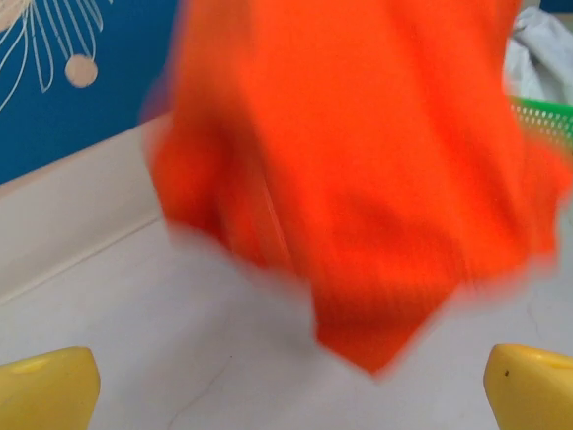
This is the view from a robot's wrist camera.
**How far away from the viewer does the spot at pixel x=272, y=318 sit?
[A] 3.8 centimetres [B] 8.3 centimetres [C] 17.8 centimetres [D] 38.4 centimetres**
D

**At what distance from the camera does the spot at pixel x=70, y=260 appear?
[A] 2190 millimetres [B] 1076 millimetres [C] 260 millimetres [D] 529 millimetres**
D

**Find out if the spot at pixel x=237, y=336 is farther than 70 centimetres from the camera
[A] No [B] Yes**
A

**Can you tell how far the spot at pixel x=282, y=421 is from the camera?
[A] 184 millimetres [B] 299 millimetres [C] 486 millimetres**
B

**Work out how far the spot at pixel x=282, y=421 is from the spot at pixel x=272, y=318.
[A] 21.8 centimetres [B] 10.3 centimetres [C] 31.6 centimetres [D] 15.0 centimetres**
B

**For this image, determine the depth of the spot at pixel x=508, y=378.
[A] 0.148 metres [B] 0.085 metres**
B

